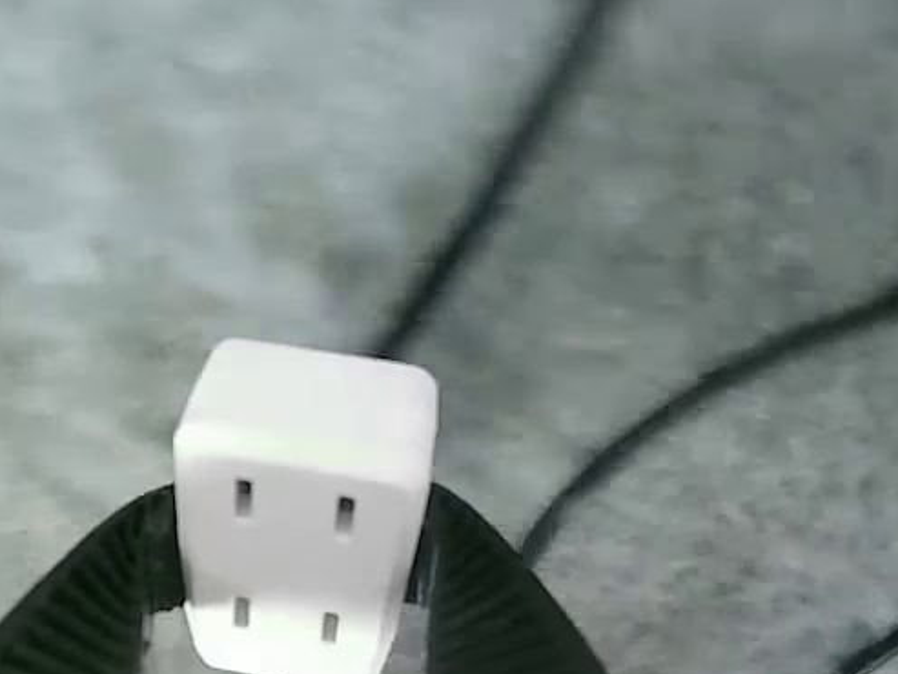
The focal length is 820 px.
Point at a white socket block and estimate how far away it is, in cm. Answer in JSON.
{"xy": [306, 509], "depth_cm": 11.2}
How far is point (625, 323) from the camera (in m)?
0.15
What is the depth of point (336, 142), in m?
0.13
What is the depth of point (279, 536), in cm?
11.6
